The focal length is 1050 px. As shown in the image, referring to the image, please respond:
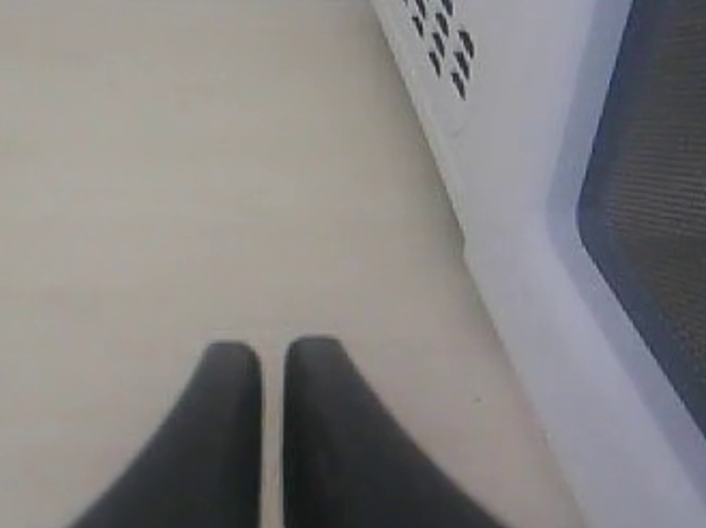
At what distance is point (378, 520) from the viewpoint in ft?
0.262

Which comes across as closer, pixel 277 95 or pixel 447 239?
pixel 447 239

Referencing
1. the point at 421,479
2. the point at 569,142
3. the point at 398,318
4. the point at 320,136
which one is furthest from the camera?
the point at 320,136

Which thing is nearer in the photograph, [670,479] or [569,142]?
[670,479]

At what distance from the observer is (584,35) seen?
0.332 metres

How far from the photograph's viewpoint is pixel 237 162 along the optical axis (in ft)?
1.551

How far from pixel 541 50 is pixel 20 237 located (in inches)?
8.26

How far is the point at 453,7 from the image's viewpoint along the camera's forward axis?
0.437 metres

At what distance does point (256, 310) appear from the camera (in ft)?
1.285

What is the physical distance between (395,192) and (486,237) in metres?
0.080

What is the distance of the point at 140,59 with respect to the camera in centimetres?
54.4

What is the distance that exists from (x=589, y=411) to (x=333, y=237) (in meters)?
0.139

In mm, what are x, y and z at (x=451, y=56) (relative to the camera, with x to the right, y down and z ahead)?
(41, -86, 438)

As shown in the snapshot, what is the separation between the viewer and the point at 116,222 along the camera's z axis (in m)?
0.425

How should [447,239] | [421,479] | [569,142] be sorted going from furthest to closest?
1. [447,239]
2. [569,142]
3. [421,479]

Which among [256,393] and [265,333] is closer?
[256,393]

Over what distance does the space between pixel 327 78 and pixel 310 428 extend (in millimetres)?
470

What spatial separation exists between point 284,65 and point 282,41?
0.099 feet

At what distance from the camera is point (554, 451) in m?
0.355

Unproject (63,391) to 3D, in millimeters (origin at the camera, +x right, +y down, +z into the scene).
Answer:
(-95, 42, 346)

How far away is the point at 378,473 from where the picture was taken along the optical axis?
3.45 inches

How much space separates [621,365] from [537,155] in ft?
0.279

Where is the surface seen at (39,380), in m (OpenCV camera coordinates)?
(-0.104, 0.039, 0.348)
